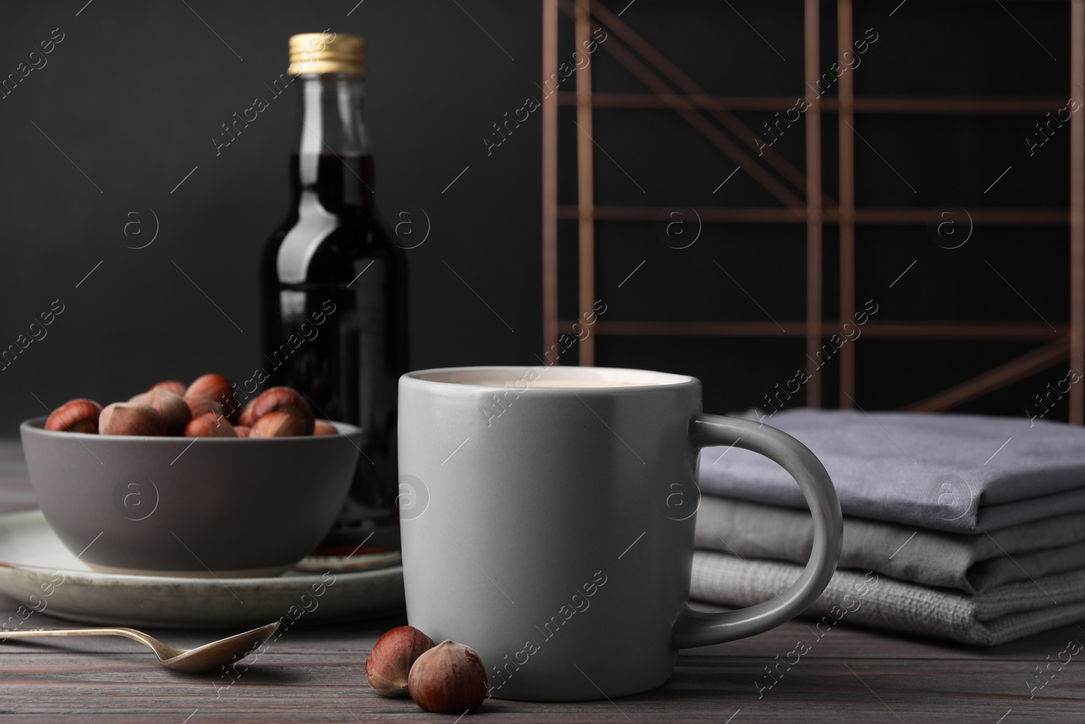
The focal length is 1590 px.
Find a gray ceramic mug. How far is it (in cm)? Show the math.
Pixel: (574, 523)
Edge pixels: (401, 488), (831, 572)
Span in pixels = √((831 − 401)² + (572 − 488)²) = 438 px
True span ≈ 12.7 cm
Depth = focal length × true span / span in pixels = 1590 × 12.7 / 438 = 46.1 cm
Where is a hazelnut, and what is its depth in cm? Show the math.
Pixel: (448, 678)
Edge pixels: (407, 684), (485, 674)
Span in pixels = √((485 − 407)² + (684 − 674)²) = 79 px
True span ≈ 2.2 cm
Depth = focal length × true span / span in pixels = 1590 × 2.2 / 79 = 44.3 cm
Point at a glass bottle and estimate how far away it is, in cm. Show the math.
Pixel: (338, 284)
Edge pixels: (316, 32), (363, 549)
Span in pixels = √((363 − 316)² + (549 − 32)²) = 519 px
True span ≈ 19.4 cm
Depth = focal length × true span / span in pixels = 1590 × 19.4 / 519 = 59.4 cm
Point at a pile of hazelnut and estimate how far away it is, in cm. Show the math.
Pixel: (193, 412)
Edge pixels: (50, 414), (334, 425)
Span in pixels = √((334 − 50)² + (425 − 414)²) = 284 px
True span ≈ 9.7 cm
Depth = focal length × true span / span in pixels = 1590 × 9.7 / 284 = 54.3 cm
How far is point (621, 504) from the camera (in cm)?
45.9
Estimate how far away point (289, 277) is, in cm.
59.2
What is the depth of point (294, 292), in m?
0.590
